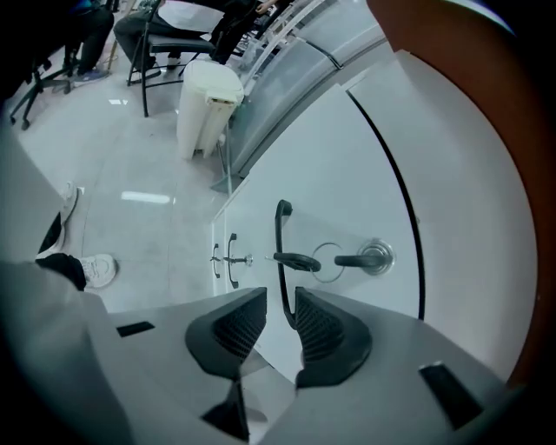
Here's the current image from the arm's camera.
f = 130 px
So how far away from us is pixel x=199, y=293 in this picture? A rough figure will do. about 49 centimeters
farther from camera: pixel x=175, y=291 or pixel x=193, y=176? pixel x=193, y=176
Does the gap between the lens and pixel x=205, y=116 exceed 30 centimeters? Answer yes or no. yes
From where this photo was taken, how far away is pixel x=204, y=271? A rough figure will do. about 53 centimeters
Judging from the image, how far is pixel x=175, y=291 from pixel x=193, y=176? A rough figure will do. about 56 centimeters
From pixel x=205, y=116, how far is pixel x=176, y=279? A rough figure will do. about 67 centimeters
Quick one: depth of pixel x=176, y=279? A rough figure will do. about 45 centimeters
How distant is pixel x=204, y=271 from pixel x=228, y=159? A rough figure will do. about 55 centimeters
